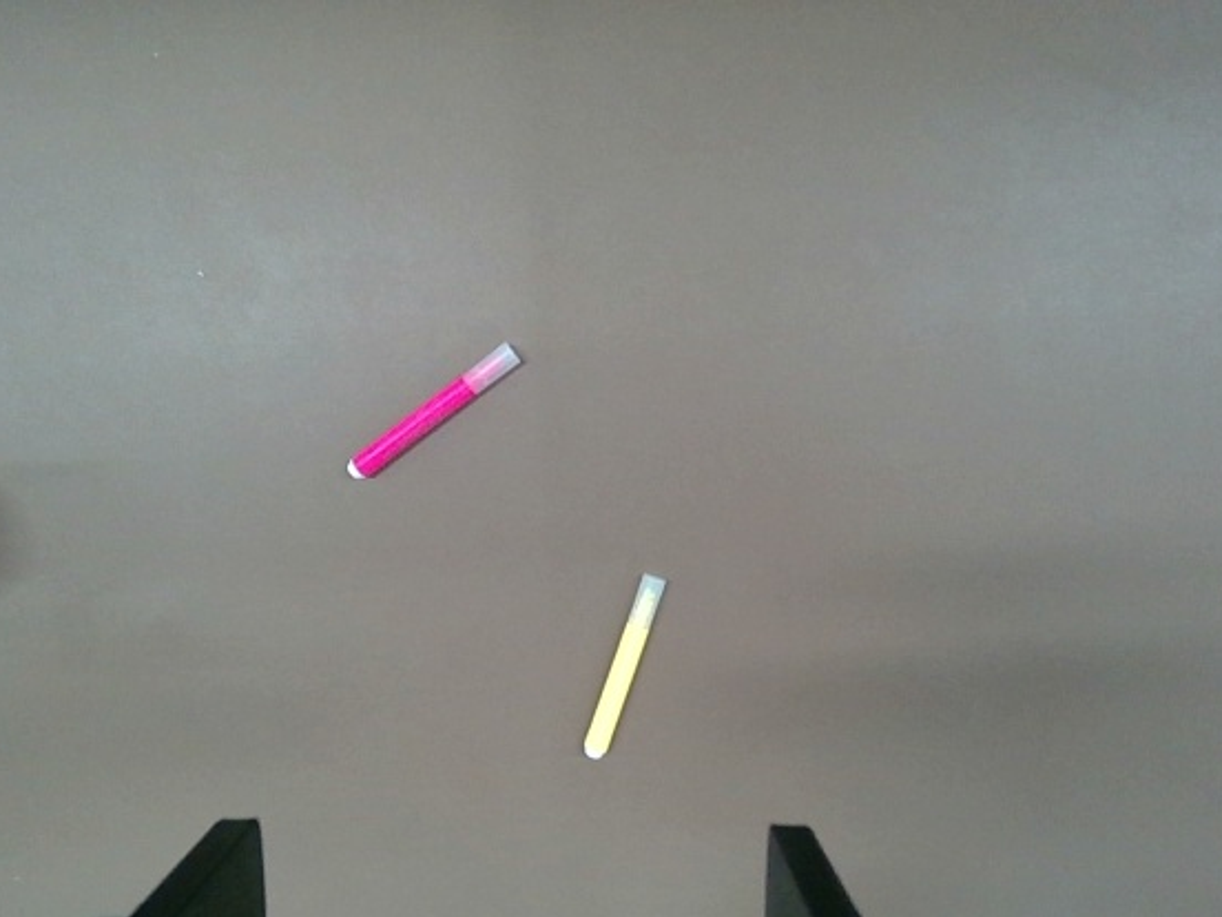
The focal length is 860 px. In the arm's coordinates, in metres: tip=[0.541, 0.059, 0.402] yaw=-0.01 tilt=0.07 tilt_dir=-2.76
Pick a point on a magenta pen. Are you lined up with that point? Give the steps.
Magenta pen: at (435, 413)
Where the gripper would land: (600, 536)
Error right in the image ≈ -0.106 m
Error up in the image ≈ 0.082 m
Image right, in the arm's axes = (cos(yaw), sin(yaw)) = (cos(-0.01), sin(-0.01)) = (1.000, -0.010)
Image up, in the arm's axes = (-sin(yaw), cos(yaw)) = (0.010, 1.000)
Move = error right * image right + error up * image up = -0.106 * (1.000, -0.010) + 0.082 * (0.010, 1.000) = (-0.105, 0.083) m
Target = tip + move = (0.541, 0.059) + (-0.105, 0.083) = (0.436, 0.142) m
Distance to move = sqrt((-0.105)^2 + 0.083^2) = 0.134 m
Lined up (within 0.02 m)? 0.134 >= 0.02, so no
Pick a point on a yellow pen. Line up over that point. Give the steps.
Yellow pen: at (623, 665)
Where the gripper would land: (600, 536)
Error right in the image ≈ 0.015 m
Error up in the image ≈ -0.087 m
Image right, in the arm's axes = (cos(yaw), sin(yaw)) = (cos(-0.01), sin(-0.01)) = (1.000, -0.010)
Image up, in the arm's axes = (-sin(yaw), cos(yaw)) = (0.010, 1.000)
Move = error right * image right + error up * image up = 0.015 * (1.000, -0.010) + (-0.087) * (0.010, 1.000) = (0.014, -0.087) m
Target = tip + move = (0.541, 0.059) + (0.014, -0.087) = (0.555, -0.028) m
Distance to move = sqrt(0.014^2 + (-0.087)^2) = 0.088 m
Lined up before moving (within 0.02 m)? 0.088 >= 0.02, so no
